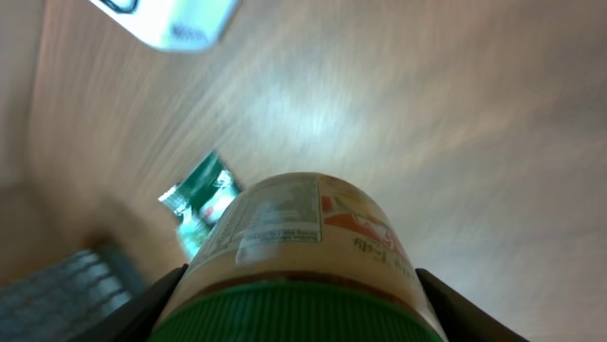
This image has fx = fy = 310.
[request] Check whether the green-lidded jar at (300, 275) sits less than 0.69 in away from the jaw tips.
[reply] no
